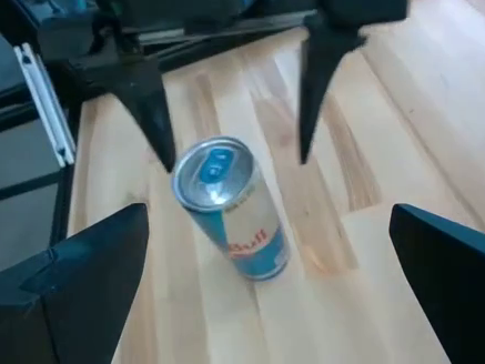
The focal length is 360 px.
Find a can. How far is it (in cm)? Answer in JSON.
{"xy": [220, 188], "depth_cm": 20.8}
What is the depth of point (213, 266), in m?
0.325
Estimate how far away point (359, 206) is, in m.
0.322
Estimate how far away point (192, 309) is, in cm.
30.8
